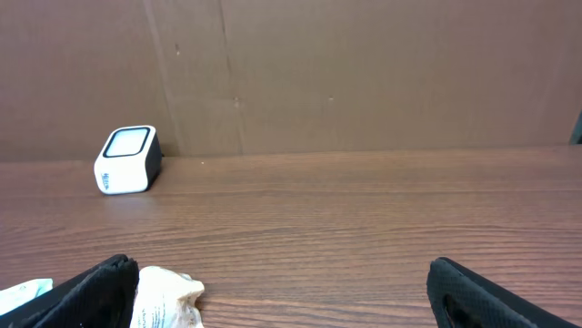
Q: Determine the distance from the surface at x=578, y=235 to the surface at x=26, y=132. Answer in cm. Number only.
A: 102.5
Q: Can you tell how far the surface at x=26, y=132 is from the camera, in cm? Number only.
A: 68.2
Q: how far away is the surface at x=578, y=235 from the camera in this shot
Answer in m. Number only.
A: 0.349
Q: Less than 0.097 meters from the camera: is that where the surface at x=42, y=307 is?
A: yes
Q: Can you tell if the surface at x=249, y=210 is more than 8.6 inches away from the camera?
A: yes
